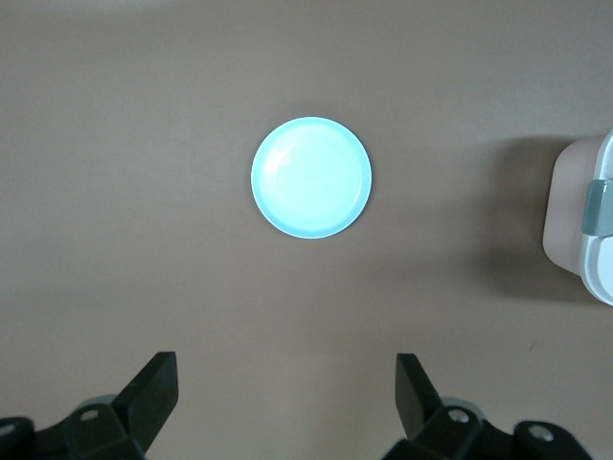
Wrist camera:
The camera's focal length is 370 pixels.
What's the length of the vector from point (238, 255) to point (69, 155)?
a) 12.6 in
b) 20.3 in
a
For this image, is point (238, 255) less than 30 in away from the camera?
a) Yes
b) No
a
how about point (513, 269), is it farther than 31 in from the camera
a) Yes
b) No
b
